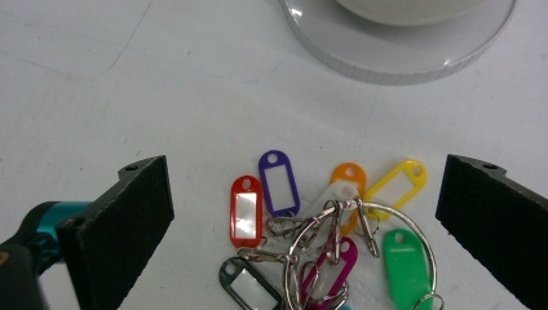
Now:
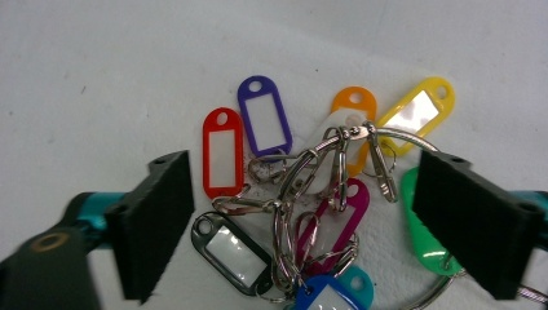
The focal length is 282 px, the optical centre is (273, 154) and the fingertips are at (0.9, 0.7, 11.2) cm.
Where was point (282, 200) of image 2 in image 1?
[291, 255]
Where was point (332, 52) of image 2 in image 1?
[333, 133]
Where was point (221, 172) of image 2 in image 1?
[245, 226]
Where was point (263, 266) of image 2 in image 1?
[274, 303]
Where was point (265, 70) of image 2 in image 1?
[281, 145]
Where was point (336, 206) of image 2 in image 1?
[332, 259]
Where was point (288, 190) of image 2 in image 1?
[296, 246]
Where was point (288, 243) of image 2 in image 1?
[295, 287]
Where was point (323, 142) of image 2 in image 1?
[323, 211]
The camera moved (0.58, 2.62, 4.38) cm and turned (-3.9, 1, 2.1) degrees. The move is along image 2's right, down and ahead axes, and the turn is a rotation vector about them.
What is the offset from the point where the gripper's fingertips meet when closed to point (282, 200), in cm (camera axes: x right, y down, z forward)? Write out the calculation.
In image 1: (291, 255)
Lens distortion: small
With the camera's turn undone = (291, 255) rotated by (3.9, -1, -2.1) degrees = (289, 233)
Shift in y = 233 − 200 = 33 px
Pixels from centre = 233 − 154 = 79 px
Depth = (focal length × move down − pixels from centre × move ahead) / shift = (282 × 2.62 − 79 × 4.38) / 33 = (738.84 − 346.02) / 33 = 392.82 / 33 = 11.9 cm
Right of the camera = (x − centre x) × depth / focal length = (282 − 273) × 11.9 / 282 = 0.4 cm
Down from the camera = (y − centre y) × depth / focal length = (200 − 154) × 11.9 / 282 = 1.9 cm
From the fingertips = (right, down, depth) − fingertips = (0.4, 1.9, 11.9) − (0.9, 0.7, 11.2) = (-0.5, 1.2, 0.7) cm
Is that point where the fingertips would close? maybe
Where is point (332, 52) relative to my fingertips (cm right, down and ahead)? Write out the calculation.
In image 1: (333, 133)
Lens distortion: small
With the camera's turn undone = (333, 133) rotated by (3.9, -1, -2.1) degrees = (327, 112)
Shift in y = 112 − 52 = 60 px
Pixels from centre = 112 − 154 = -42 px
Depth = (focal length × move down − pixels from centre × move ahead) / shift = (282 × 2.62 − (-42) × 4.38) / 60 = (738.84 − (-183.96)) / 60 = 922.8 / 60 = 15.4 cm
Right of the camera = (x − centre x) × depth / focal length = (332 − 273) × 15.4 / 282 = 3.2 cm
Down from the camera = (y − centre y) × depth / focal length = (52 − 154) × 15.4 / 282 = -5.6 cm
From the fingertips = (right, down, depth) − fingertips = (3.2, -5.6, 15.4) − (0.9, 0.7, 11.2) = (2.3, -6.3, 4.2) cm
Is that point where the fingertips would close? no
